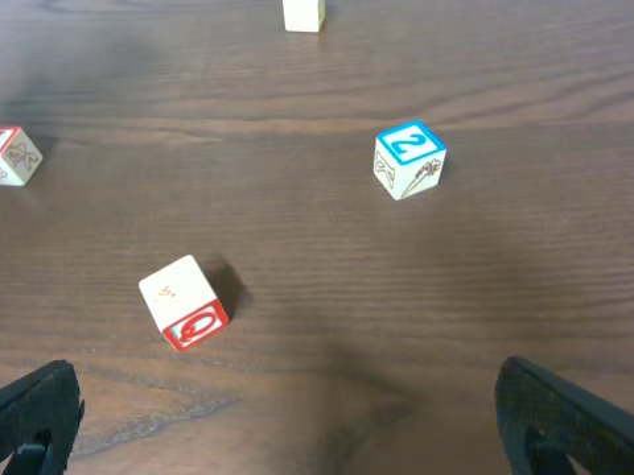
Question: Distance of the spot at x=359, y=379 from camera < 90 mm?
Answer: no

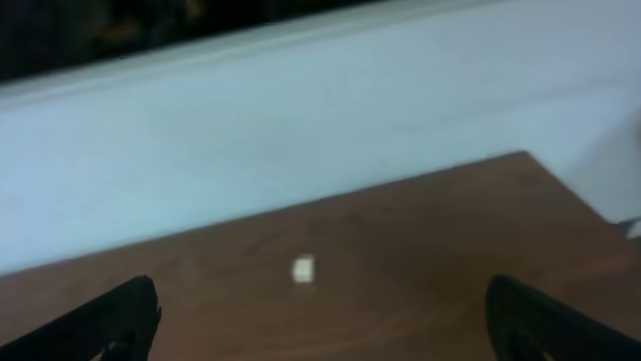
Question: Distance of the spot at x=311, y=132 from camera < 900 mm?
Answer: yes

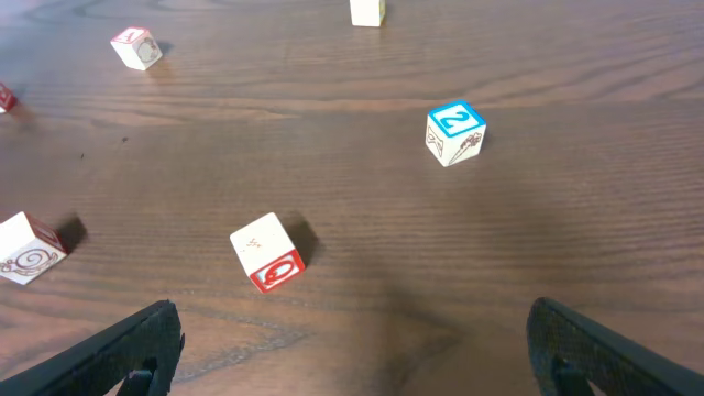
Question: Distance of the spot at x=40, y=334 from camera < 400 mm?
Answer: yes

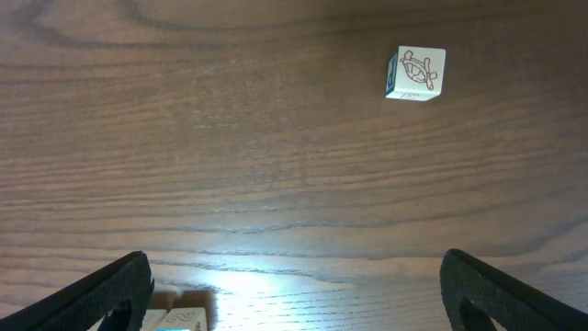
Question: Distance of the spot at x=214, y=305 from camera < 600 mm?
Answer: yes

